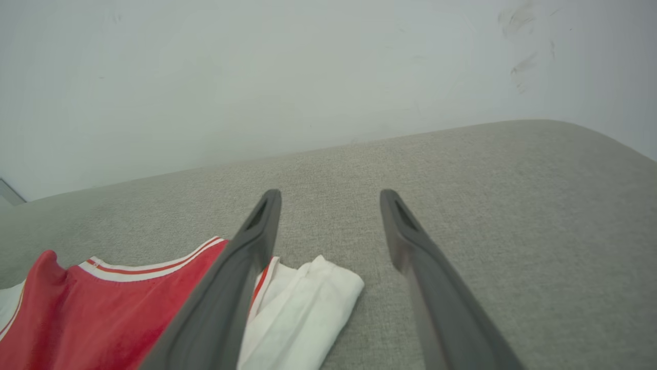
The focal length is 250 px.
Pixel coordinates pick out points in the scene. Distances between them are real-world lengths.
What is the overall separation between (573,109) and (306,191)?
0.632m

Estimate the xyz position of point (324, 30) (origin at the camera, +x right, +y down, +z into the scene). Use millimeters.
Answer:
(-6, -282, 458)

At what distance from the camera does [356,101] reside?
1.743ft

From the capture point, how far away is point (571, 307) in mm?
147

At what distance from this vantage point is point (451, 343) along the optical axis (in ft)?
0.188

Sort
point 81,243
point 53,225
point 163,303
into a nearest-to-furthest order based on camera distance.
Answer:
point 163,303 → point 81,243 → point 53,225

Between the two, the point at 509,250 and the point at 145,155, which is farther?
the point at 145,155

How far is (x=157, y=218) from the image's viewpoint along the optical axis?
29.9 cm

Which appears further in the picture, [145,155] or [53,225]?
[145,155]

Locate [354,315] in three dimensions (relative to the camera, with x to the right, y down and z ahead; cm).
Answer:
(1.8, 8.9, 16.7)

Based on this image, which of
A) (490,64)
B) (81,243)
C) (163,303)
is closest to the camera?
(163,303)

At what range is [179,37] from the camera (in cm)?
47.0

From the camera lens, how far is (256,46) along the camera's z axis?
18.72 inches

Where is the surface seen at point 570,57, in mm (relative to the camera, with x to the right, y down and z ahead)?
(476, -246, 467)

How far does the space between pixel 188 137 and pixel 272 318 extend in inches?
21.97

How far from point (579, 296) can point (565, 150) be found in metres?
0.206

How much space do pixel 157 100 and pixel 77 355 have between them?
0.521 m

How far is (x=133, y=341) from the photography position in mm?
165

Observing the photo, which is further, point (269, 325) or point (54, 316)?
point (54, 316)

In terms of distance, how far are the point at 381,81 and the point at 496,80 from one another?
0.766ft

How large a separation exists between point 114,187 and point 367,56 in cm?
52.5

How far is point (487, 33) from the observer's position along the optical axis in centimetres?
45.1

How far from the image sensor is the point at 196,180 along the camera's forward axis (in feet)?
1.237
